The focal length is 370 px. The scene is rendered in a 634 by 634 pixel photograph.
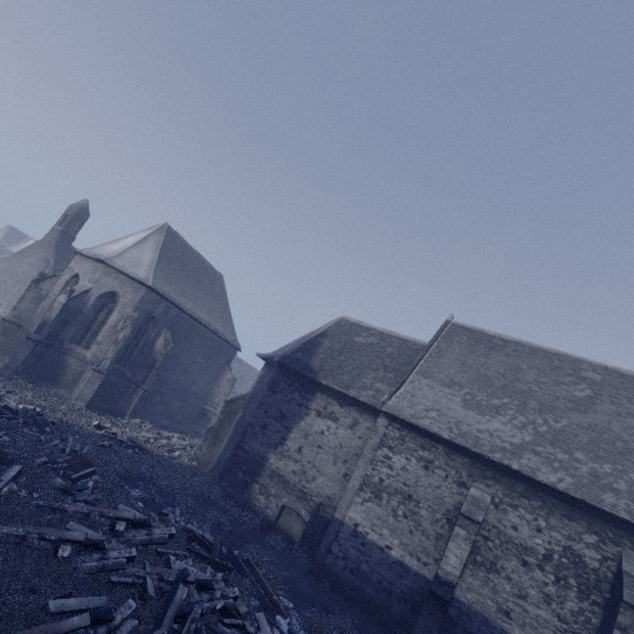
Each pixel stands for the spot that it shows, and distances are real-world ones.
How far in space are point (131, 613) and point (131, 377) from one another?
17458mm

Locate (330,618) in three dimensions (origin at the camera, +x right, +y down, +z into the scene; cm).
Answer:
(38, 888, 1065)

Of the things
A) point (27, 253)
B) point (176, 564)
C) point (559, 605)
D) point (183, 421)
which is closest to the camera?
point (176, 564)

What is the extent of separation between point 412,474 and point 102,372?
16.1m

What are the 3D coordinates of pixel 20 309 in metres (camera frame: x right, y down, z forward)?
(-16.73, -0.37, 20.39)

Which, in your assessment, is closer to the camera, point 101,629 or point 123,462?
point 101,629

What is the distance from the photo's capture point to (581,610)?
36.5 ft

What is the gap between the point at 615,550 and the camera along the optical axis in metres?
11.5

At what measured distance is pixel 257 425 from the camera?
1838 centimetres

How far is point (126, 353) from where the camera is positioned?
859 inches

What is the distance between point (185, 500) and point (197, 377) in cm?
1351

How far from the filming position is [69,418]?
15687mm

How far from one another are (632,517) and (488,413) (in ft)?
16.8

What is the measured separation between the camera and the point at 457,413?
1536 cm

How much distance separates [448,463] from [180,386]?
60.9 ft

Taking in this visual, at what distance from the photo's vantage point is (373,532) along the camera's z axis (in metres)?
13.9

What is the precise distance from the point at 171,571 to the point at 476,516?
954 centimetres

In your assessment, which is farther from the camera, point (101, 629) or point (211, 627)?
point (211, 627)

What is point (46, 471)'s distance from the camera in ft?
33.7

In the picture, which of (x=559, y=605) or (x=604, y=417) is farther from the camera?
(x=604, y=417)

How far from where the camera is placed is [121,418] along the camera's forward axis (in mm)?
20967

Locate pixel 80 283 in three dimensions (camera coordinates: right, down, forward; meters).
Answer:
(-13.12, -1.78, 20.21)

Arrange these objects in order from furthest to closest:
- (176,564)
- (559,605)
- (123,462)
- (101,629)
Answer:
(123,462), (559,605), (176,564), (101,629)
